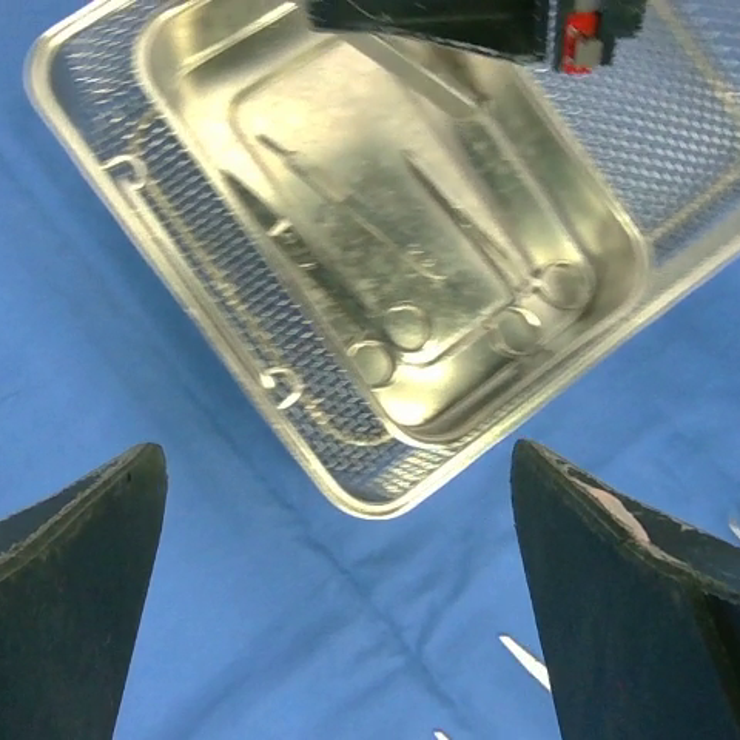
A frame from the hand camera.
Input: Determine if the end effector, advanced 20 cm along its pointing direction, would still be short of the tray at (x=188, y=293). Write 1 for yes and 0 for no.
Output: 0
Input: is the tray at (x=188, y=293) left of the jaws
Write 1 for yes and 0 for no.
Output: 1
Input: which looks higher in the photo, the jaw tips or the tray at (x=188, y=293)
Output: the tray at (x=188, y=293)
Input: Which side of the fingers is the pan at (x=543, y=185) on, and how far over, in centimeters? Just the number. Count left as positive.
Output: -11.1
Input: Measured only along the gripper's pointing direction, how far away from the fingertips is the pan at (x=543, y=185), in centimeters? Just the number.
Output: 22.5
